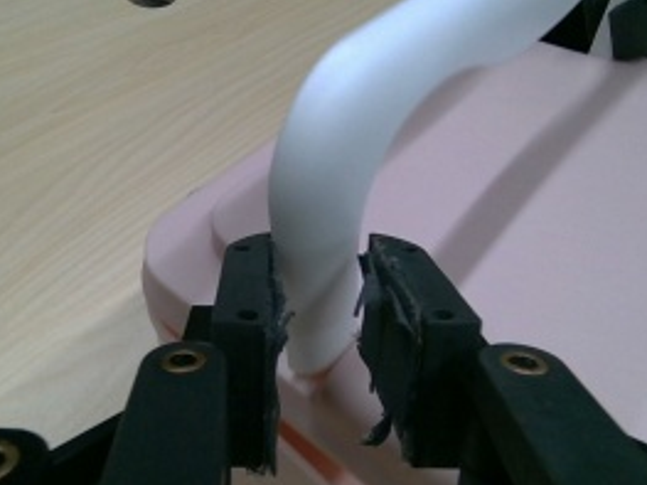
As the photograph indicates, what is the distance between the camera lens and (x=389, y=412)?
8.8 cm

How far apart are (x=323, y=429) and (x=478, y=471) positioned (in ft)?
0.17

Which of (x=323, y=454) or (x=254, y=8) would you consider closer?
(x=323, y=454)

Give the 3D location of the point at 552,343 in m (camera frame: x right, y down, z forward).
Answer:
(0.054, 0.024, 0.132)

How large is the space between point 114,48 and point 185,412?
0.47 m

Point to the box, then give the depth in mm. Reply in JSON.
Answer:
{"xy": [589, 227], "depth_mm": 172}

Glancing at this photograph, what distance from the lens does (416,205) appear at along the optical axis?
176 mm

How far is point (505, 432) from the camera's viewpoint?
6.5 cm

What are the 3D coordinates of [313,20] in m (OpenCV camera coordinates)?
(-0.011, -0.219, 0.534)

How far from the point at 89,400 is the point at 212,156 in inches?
7.82

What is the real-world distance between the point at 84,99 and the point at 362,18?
293mm

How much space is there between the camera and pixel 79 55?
17.37 inches

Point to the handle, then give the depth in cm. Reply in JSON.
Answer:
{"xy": [345, 153], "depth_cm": 8.7}

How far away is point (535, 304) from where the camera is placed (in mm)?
151

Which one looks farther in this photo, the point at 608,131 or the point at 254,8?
the point at 254,8

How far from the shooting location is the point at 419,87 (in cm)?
8.9

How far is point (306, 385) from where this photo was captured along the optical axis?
0.384 feet

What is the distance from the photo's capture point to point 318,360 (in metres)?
0.12

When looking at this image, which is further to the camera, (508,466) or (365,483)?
(365,483)
